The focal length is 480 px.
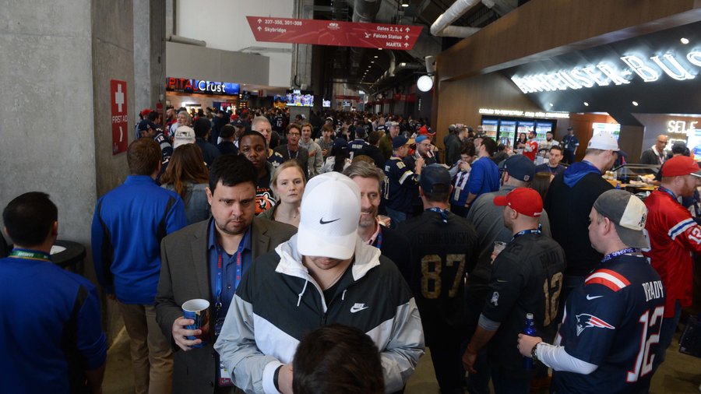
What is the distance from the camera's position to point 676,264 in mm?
3801

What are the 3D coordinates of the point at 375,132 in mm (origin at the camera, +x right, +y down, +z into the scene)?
(435, -1103, 8156)

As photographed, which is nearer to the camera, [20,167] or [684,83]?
[20,167]

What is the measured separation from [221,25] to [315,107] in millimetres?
9636

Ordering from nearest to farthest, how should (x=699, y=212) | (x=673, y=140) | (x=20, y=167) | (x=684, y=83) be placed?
(x=20, y=167) → (x=699, y=212) → (x=684, y=83) → (x=673, y=140)

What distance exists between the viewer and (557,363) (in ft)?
7.43

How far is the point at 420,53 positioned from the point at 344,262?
20125 mm

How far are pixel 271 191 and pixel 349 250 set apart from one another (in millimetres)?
2789

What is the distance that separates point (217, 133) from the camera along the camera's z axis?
37.2 ft

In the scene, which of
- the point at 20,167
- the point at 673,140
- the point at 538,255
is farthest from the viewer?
the point at 673,140

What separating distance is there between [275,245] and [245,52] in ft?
66.1

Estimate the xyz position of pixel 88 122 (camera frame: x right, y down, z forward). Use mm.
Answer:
(-1985, -563, 3598)

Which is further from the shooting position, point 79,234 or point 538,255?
point 79,234

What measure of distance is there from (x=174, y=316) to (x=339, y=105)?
6040cm

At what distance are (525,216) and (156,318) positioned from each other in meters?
2.17

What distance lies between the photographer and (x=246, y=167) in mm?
2391

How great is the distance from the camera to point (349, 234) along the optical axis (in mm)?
1505

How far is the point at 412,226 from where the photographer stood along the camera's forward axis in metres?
3.14

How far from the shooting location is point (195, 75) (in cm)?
1969

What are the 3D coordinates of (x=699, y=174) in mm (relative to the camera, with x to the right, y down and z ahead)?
(2875, -189, 3910)

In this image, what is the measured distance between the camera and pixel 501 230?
12.4 feet

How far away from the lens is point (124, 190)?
301cm

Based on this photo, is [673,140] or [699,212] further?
[673,140]
